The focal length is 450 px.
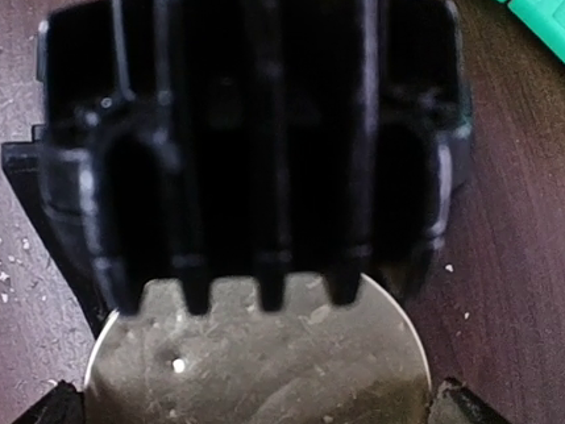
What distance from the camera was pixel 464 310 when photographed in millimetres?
170

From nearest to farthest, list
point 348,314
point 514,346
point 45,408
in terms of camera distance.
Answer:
point 45,408
point 348,314
point 514,346

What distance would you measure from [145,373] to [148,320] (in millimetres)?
12

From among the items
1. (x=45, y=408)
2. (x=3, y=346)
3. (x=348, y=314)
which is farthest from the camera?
(x=3, y=346)

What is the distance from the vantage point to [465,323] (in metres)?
0.17

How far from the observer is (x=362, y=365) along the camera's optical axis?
0.321 ft

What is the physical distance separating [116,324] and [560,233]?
185 millimetres

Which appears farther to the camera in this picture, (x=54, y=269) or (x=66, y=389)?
(x=54, y=269)

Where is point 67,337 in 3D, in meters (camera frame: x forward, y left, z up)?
(0.154, 0.081, -0.050)

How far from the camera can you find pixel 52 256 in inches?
4.20

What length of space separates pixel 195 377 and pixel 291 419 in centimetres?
2.4

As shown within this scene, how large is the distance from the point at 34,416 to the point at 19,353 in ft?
0.32

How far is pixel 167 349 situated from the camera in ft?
0.31

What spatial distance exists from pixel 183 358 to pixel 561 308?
170mm

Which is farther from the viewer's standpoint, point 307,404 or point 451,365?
point 451,365

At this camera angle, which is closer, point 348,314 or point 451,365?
point 348,314

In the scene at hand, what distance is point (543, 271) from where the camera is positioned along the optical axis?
0.17 meters

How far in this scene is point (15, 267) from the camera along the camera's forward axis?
153 millimetres

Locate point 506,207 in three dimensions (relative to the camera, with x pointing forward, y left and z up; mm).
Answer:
(175, -96, 0)

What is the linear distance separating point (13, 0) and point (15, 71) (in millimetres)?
37

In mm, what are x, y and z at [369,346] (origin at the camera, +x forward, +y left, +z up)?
(99, -20, -31)

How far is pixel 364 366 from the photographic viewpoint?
98mm

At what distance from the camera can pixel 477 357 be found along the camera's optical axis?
0.17m
